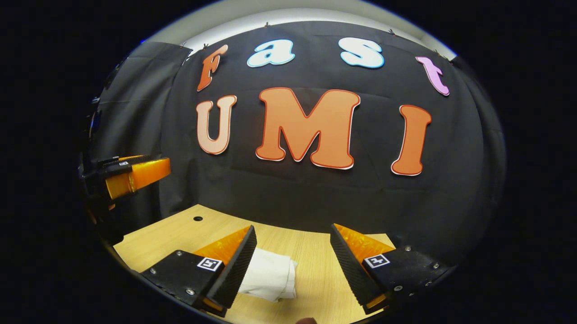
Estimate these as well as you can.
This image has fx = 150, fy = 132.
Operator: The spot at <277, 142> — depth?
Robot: 49.8 cm.
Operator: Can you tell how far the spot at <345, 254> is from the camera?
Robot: 9.0 cm.
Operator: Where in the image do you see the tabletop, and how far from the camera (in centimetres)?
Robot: <315, 256>, 42.2 cm
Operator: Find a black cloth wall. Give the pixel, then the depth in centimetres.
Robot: <315, 193>, 52.4 cm
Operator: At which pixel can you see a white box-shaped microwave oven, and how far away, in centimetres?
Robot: No white box-shaped microwave oven in this image.
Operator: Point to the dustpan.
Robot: Dustpan not visible.
